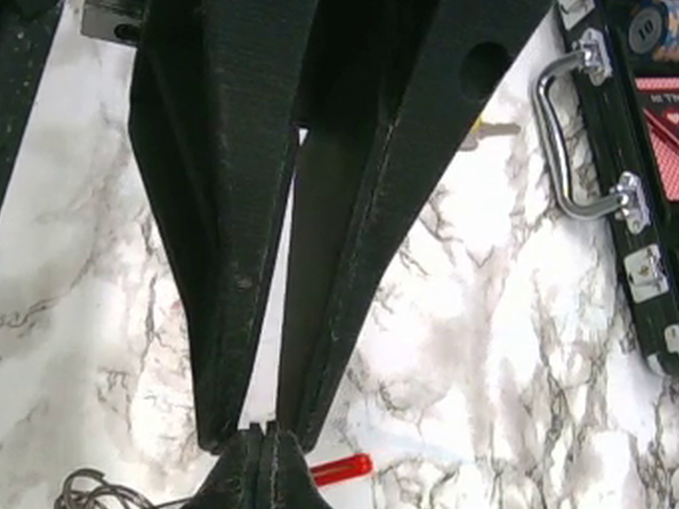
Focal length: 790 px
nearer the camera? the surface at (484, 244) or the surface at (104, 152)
The surface at (104, 152)
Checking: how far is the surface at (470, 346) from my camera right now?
42.7 cm
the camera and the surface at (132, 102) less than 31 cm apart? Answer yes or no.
Yes
